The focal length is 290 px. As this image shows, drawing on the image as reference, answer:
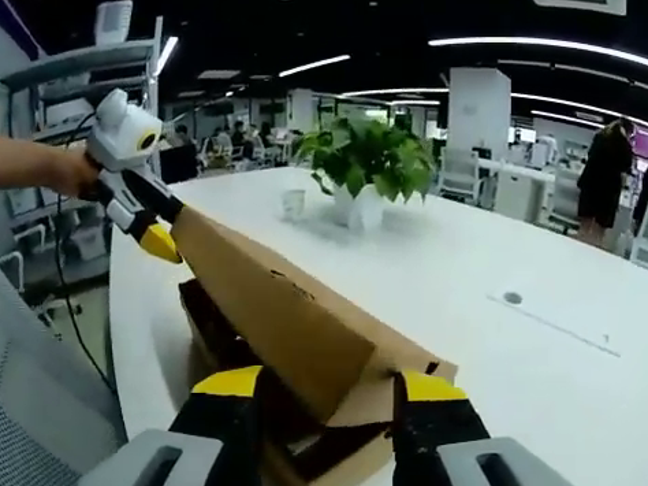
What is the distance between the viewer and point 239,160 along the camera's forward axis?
532.6 centimetres

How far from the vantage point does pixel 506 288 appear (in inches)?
19.10

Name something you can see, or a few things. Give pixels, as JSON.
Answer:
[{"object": "box", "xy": [312, 466]}]

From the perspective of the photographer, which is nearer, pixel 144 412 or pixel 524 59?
pixel 144 412

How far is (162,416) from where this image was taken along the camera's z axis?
236 mm

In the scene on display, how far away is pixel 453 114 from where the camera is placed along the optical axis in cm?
476.2

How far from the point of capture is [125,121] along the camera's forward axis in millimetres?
228

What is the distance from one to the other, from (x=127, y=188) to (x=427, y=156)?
685 mm

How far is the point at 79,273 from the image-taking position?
161.2cm

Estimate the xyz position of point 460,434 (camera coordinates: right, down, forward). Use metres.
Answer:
(0.038, 0.054, 0.061)

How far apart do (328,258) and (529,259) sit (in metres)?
0.51

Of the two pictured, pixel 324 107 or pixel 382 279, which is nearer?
pixel 382 279

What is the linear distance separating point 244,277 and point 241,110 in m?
6.51

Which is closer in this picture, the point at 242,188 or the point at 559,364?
the point at 559,364

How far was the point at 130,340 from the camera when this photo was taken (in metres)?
0.34

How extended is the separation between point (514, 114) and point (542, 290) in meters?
6.57

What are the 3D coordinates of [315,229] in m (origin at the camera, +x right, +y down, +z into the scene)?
(-0.024, -0.036, 0.778)

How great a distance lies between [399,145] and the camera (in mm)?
674
